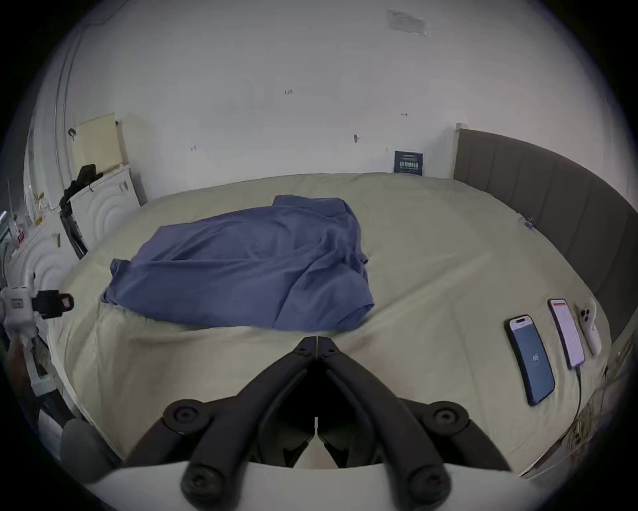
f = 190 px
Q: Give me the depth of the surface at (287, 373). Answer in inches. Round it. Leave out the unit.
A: 3
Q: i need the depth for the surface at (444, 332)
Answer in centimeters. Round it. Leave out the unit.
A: 20
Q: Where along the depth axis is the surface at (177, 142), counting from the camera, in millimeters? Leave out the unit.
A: 846
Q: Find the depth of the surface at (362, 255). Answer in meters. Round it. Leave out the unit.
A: 0.33
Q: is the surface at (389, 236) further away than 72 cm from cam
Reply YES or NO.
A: NO.
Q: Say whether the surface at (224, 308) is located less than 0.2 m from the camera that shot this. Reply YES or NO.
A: NO.
